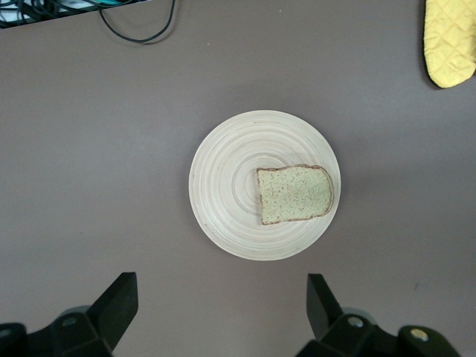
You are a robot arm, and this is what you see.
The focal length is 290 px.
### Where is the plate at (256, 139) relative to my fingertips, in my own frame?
4.3 centimeters right, 11.0 centimeters up, 43.0 centimeters forward

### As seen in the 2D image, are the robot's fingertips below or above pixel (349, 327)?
above

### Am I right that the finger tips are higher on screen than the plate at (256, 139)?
no

